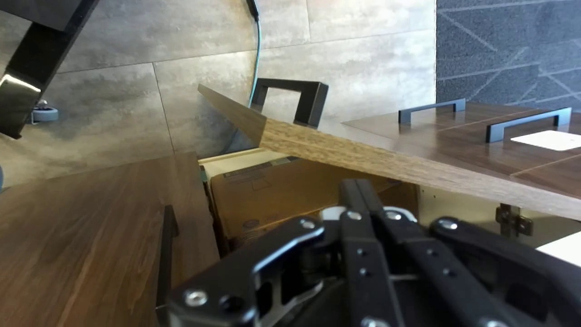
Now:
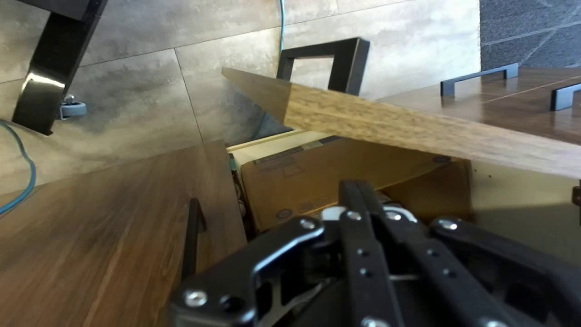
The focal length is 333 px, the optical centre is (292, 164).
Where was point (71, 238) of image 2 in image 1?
[42, 240]
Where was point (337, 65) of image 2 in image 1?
[302, 101]
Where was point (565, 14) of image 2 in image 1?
[508, 58]
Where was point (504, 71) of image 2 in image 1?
[453, 104]
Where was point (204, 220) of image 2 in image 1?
[177, 225]
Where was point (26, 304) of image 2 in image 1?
[0, 299]
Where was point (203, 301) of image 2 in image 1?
on the gripper
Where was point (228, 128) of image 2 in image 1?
[199, 141]
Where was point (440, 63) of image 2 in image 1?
[401, 93]
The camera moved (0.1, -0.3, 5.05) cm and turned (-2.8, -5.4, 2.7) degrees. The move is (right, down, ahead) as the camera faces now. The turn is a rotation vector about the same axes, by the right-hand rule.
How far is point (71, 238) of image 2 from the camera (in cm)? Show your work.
Match in image 1: (42, 240)
Lens distortion: small
Without the rotation = (42, 240) rotated by (2.8, 5.4, -2.7) degrees = (93, 229)
Shift in x = 93 - 71 = 22 px
Pixels from centre = 93 - 292 = -199 px
Depth = (focal length * move right - pixels from centre * move ahead) / shift = (333 * 0.1 - (-199) * 5.05) / 22 = (33.3 - (-1004.95)) / 22 = 1038.25 / 22 = 47.2 cm
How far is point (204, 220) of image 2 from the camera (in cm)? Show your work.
Match in image 1: (177, 225)
Lens distortion: small
Without the rotation = (177, 225) rotated by (2.8, 5.4, -2.7) degrees = (214, 211)
Shift in x = 214 - 204 = 10 px
Pixels from centre = 214 - 292 = -78 px
Depth = (focal length * move right - pixels from centre * move ahead) / shift = (333 * 0.1 - (-78) * 5.05) / 10 = (33.3 - (-393.9)) / 10 = 427.2 / 10 = 42.7 cm
